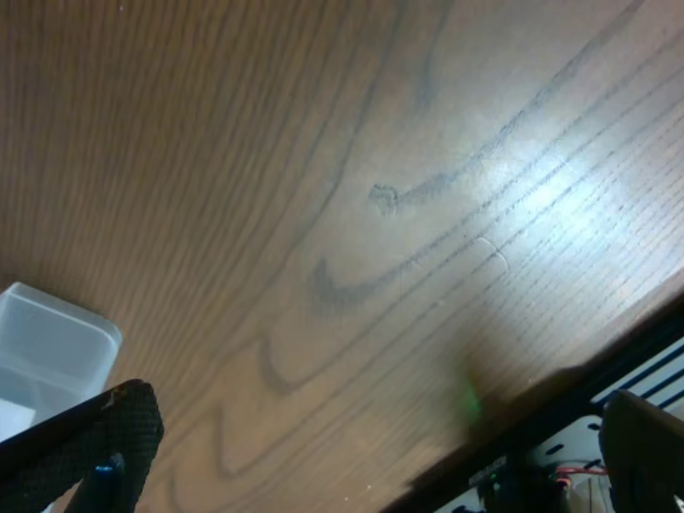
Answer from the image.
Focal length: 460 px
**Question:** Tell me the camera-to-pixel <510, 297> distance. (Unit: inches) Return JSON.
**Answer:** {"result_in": 10.8}

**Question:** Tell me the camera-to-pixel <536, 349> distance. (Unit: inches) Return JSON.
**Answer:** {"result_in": 11.9}

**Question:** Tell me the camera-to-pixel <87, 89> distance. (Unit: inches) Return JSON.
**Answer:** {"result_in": 8.3}

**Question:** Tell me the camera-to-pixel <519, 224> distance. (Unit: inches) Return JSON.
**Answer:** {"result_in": 9.5}

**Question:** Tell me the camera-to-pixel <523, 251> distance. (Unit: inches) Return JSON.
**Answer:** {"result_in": 10.0}

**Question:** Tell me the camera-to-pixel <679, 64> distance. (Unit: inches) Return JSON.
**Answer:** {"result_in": 7.5}

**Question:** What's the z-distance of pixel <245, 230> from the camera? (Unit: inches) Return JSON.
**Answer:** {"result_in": 10.0}

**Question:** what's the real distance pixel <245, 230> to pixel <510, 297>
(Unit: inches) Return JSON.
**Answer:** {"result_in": 6.3}

